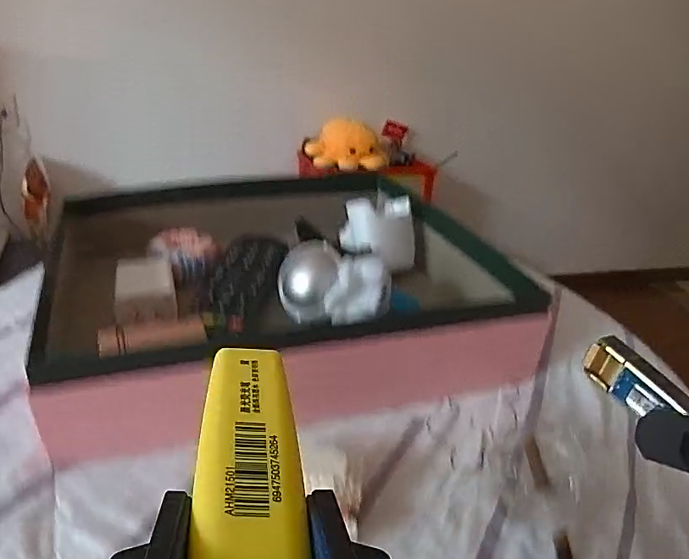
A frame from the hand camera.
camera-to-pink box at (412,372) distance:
0.26 m
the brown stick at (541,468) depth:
0.22 m
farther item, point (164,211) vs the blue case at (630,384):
point (164,211)
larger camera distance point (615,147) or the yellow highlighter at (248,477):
point (615,147)
